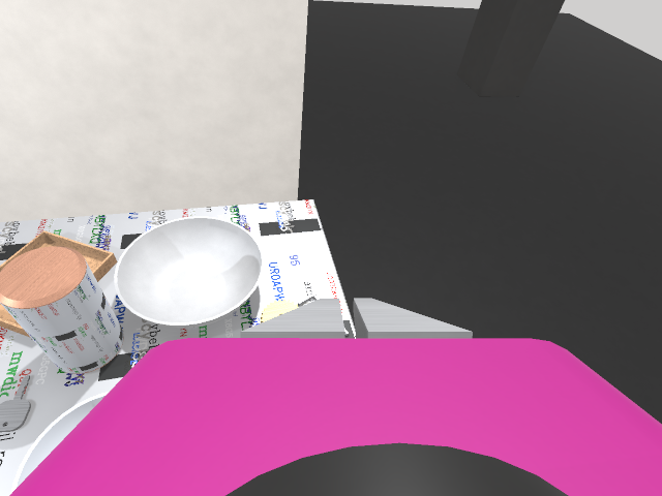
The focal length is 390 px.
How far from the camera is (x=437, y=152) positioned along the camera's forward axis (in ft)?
7.377

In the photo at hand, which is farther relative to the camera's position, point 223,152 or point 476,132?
point 476,132

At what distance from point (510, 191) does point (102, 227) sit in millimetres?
2006

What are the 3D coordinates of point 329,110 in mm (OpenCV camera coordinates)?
(-10, -884, 2465)

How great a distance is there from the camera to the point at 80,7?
1.636 feet

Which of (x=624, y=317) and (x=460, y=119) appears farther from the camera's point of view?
(x=460, y=119)

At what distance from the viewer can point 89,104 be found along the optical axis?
58.7cm

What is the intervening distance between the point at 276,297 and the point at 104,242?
0.790ft

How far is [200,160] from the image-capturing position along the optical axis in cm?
70.0

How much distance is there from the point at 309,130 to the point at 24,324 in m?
2.093

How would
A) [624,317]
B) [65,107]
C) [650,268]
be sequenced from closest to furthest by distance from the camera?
[65,107], [624,317], [650,268]

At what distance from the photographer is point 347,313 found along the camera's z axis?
1.532ft

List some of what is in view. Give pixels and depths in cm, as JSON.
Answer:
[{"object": "bowl", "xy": [189, 272], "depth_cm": 48.0}, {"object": "key", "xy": [14, 409], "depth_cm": 35.3}, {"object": "can", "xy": [61, 308], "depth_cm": 31.3}]

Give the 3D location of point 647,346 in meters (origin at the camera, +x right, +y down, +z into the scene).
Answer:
(1.191, 0.372, 1.451)

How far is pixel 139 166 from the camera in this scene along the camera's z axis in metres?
0.681

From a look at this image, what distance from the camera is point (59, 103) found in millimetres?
576

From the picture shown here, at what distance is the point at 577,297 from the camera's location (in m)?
1.586

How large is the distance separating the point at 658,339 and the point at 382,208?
3.957ft
